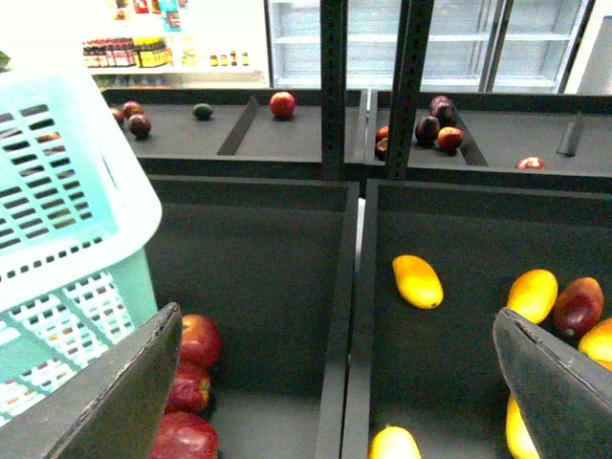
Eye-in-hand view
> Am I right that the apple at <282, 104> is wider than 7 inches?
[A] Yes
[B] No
[B]
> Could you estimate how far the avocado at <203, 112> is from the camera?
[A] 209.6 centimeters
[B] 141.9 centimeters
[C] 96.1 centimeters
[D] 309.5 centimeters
[B]
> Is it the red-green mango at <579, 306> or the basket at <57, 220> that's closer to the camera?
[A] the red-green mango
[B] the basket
[B]
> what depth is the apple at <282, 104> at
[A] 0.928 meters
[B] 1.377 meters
[B]
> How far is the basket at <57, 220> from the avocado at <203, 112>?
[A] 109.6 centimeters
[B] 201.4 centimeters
[A]
